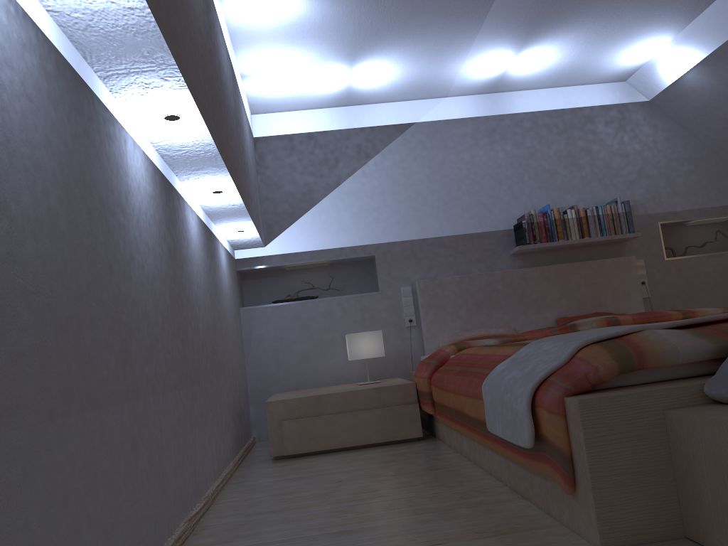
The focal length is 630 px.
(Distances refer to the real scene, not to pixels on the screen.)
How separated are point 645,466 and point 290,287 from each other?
357cm

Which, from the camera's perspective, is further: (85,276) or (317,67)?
(317,67)

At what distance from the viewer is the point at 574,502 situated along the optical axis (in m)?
1.64

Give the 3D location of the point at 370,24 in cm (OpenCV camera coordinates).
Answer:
(3, -143, 362)

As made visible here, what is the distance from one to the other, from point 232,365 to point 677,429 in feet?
9.09

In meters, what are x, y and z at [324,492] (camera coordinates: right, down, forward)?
(-0.16, 0.88, 2.53)

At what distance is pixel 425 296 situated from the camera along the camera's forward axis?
178 inches

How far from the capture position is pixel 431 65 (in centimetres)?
424

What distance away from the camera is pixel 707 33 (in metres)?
4.07

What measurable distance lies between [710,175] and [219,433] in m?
4.17

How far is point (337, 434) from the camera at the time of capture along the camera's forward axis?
3.52 metres

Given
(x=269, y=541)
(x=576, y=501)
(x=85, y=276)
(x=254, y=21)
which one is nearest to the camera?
(x=85, y=276)

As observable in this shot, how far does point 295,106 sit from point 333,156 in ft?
1.50

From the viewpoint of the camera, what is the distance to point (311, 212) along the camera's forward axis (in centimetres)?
465

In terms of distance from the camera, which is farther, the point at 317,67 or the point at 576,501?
the point at 317,67

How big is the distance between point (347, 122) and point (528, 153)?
1406 millimetres

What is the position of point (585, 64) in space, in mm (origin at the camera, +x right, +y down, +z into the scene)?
(1597, -1504, 4545)

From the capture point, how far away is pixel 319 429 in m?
3.52

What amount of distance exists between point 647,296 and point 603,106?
151 cm

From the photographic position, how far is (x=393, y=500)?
2.25m

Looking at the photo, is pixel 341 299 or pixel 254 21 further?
pixel 341 299

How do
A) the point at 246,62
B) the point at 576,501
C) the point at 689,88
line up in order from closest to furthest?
the point at 576,501 → the point at 246,62 → the point at 689,88

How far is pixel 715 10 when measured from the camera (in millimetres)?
3895
